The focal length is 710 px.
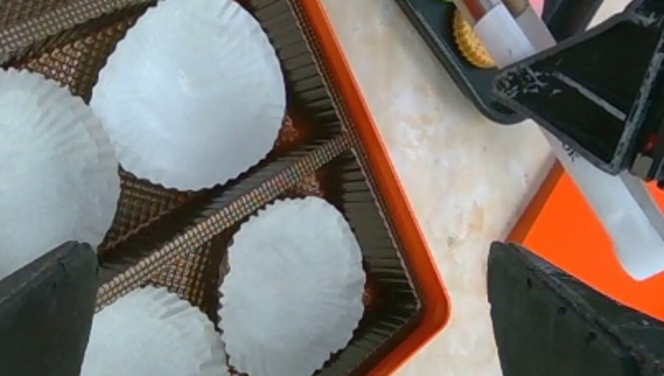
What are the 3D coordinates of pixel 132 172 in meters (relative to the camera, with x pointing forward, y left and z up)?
(0.318, 0.091, 0.007)

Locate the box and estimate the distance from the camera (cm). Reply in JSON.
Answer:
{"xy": [420, 317], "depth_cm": 37.6}

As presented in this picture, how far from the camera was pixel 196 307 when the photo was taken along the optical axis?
1.090 ft

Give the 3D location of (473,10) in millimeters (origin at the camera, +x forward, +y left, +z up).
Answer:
(353, -69, 87)

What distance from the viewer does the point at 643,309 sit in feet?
1.885

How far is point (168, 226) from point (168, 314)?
4.3 centimetres

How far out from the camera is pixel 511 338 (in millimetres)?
135

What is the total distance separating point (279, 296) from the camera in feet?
1.180

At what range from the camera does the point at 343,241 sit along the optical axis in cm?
38.5

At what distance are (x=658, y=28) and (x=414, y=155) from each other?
0.183m

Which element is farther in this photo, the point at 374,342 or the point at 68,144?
the point at 374,342

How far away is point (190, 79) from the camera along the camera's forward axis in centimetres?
34.6

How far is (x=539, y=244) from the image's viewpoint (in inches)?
19.70

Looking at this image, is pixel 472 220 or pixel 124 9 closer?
pixel 124 9

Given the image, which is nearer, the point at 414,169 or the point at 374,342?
the point at 374,342

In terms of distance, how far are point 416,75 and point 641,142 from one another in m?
0.177

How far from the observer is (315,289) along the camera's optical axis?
0.375 m

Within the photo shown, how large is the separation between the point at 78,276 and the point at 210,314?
206 millimetres
